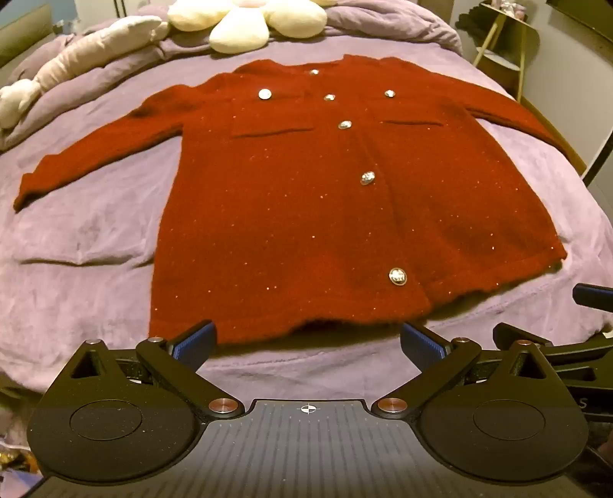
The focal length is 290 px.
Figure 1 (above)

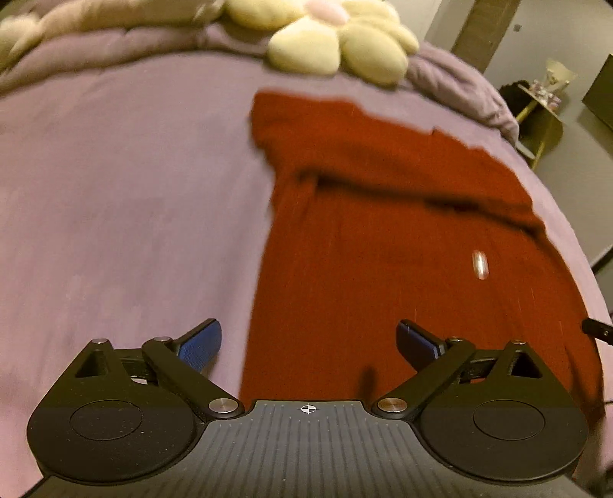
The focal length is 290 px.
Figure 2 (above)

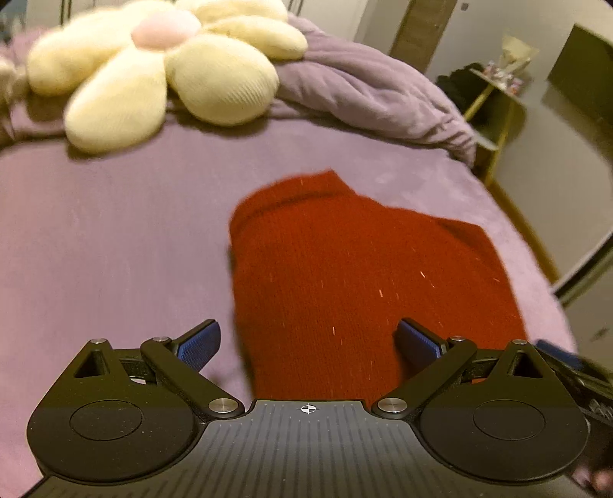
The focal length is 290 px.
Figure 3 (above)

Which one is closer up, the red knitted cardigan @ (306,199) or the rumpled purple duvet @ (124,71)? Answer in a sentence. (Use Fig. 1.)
The red knitted cardigan is closer.
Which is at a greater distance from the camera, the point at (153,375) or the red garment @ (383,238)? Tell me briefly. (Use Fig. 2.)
Looks like the red garment @ (383,238).
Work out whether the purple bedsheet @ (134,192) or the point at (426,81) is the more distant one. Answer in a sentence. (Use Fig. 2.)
The more distant is the point at (426,81).
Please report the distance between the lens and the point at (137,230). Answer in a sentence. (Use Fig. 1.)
It's roughly 30.3cm from the lens.
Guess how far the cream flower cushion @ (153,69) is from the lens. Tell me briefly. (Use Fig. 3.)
32.7cm from the camera.
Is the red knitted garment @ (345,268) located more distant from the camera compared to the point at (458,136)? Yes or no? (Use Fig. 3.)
No.
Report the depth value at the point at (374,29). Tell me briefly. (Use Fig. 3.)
Maybe 263.8cm.
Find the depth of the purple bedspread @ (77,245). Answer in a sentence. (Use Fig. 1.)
The depth is 29.3cm.
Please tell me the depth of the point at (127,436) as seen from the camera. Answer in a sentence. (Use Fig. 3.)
Its depth is about 4.3cm.
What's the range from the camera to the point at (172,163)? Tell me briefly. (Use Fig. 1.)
Maybe 36.1cm.
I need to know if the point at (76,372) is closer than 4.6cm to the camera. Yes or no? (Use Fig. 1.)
No.
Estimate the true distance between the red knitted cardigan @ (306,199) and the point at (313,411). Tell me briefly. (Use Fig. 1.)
Best guess: 25.7cm.
